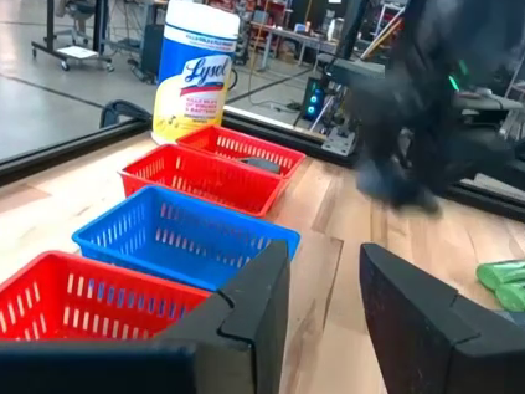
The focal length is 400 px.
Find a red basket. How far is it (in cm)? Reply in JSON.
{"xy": [233, 146], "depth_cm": 58.7}
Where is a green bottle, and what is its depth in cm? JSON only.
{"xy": [499, 272], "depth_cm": 48.9}
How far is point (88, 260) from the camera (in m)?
0.267
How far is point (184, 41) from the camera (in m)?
0.566
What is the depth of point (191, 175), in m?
0.493
